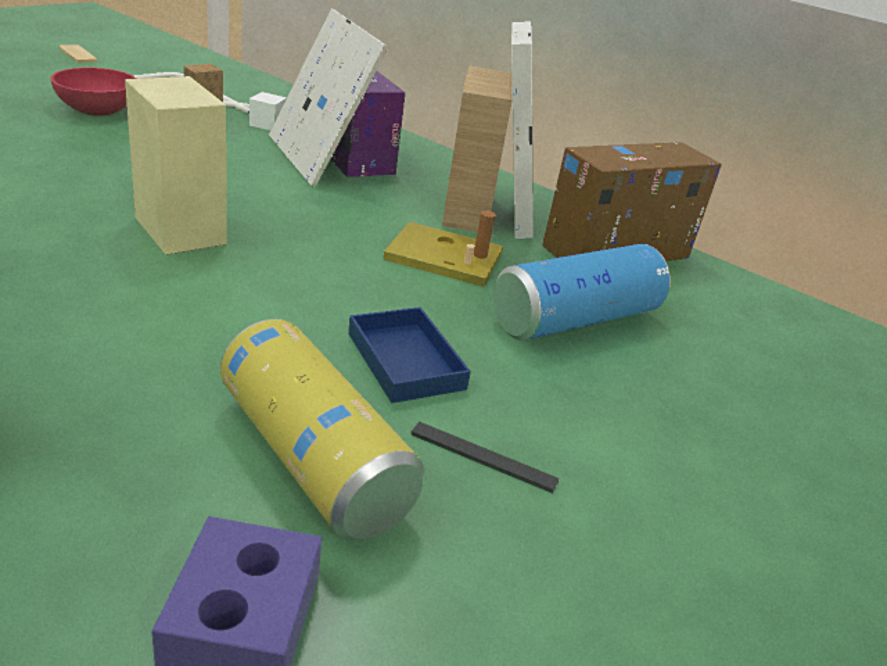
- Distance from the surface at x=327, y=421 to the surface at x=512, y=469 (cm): 11.8 centimetres
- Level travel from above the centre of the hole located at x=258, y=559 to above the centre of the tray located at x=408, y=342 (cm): 20.6 centimetres
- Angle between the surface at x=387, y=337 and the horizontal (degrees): 0 degrees
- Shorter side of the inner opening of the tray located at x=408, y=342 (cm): 4.9 centimetres
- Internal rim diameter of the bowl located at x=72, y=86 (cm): 7.7 centimetres
